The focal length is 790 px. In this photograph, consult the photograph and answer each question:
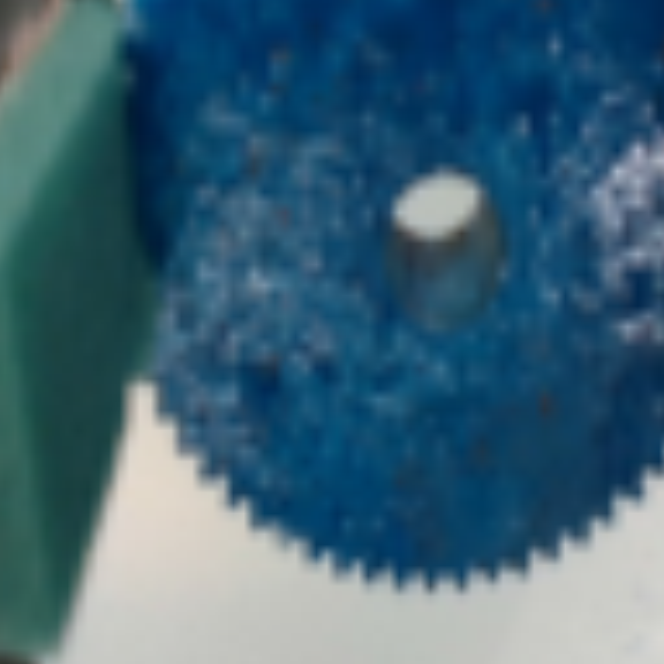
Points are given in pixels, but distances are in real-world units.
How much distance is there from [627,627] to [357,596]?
0.124 meters

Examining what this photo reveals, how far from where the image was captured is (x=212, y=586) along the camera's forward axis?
335 mm

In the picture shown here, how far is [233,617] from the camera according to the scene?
0.336 m

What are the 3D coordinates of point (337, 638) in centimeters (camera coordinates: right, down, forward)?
(0.2, 13.3, 33.1)

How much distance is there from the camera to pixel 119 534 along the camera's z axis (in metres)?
0.330

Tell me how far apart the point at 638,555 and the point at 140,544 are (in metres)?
0.218

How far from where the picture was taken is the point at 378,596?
332 mm

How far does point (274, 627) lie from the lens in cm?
33.5

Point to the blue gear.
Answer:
[409, 264]

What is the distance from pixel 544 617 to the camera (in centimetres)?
32.7

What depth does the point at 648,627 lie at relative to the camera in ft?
1.091

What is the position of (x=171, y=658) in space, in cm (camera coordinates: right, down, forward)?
(-7.3, 14.8, 34.1)

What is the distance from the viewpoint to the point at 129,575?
1.100ft

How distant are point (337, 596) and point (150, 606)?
8.4 centimetres

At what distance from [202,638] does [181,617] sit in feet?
0.043
